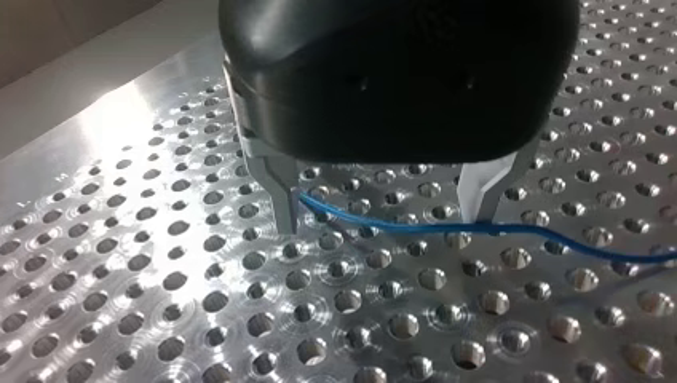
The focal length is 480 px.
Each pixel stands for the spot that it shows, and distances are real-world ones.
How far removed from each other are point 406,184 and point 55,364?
137 millimetres

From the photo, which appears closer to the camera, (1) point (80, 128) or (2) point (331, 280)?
(2) point (331, 280)

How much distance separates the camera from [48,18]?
2138mm

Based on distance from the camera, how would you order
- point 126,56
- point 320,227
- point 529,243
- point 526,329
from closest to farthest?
point 526,329 < point 529,243 < point 320,227 < point 126,56

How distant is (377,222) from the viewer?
0.175 metres

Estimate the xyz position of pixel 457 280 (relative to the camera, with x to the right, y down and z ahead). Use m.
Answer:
(0.036, 0.024, 0.156)

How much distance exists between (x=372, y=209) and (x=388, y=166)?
0.084 ft

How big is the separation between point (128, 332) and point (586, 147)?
0.183 metres

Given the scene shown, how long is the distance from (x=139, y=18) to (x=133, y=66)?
1.905 ft

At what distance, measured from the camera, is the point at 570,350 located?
0.436 ft

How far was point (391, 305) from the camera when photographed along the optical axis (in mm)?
152

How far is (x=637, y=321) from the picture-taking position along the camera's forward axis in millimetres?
137

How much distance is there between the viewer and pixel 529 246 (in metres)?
0.162

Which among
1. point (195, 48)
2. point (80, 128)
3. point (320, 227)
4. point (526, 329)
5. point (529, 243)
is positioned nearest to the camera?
point (526, 329)

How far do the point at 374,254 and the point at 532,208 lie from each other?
0.059 m

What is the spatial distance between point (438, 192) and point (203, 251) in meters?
0.092

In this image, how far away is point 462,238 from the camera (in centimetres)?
16.8

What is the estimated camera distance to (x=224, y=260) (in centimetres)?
17.8

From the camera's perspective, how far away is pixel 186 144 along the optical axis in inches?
9.45

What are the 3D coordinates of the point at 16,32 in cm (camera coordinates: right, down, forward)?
(-138.6, -73.7, 204.9)

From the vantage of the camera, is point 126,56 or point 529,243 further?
point 126,56

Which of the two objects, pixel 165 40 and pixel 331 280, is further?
pixel 165 40

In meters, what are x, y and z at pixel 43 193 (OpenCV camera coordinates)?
(-0.139, -0.006, 0.226)
